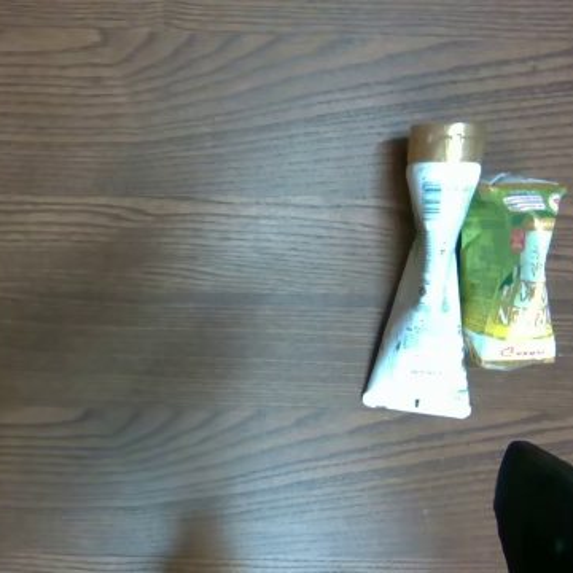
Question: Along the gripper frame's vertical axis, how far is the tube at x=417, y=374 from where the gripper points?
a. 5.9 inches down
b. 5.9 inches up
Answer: a

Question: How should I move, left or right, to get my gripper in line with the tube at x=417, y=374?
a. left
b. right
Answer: b

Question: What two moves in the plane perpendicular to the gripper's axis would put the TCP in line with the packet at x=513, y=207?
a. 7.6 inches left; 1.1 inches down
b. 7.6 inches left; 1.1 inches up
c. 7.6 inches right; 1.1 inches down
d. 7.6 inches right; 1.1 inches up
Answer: c

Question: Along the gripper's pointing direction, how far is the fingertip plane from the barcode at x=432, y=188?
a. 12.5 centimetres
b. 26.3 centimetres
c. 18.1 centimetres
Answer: b

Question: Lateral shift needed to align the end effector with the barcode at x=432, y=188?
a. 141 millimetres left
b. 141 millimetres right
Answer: b

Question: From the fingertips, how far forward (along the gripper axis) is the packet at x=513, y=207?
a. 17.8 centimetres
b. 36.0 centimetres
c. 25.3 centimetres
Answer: c

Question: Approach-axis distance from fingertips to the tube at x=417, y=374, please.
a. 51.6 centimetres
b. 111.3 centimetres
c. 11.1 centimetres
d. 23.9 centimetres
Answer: d

